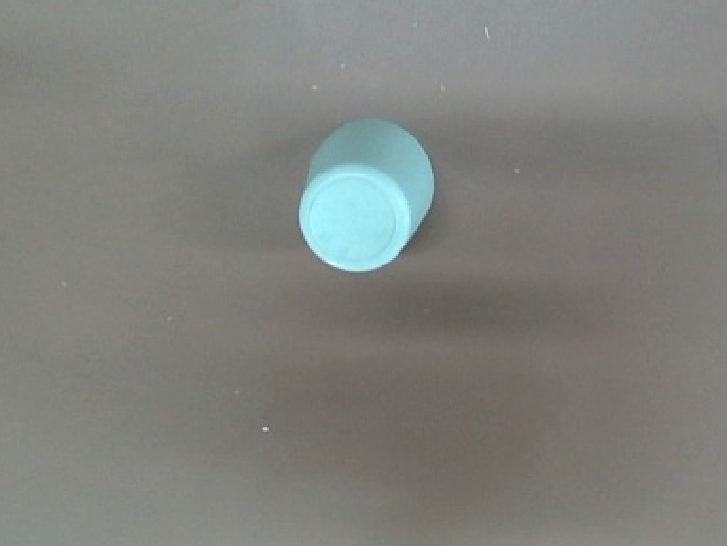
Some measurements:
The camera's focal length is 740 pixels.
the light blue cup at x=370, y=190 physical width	6.0cm
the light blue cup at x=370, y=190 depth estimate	35.8cm
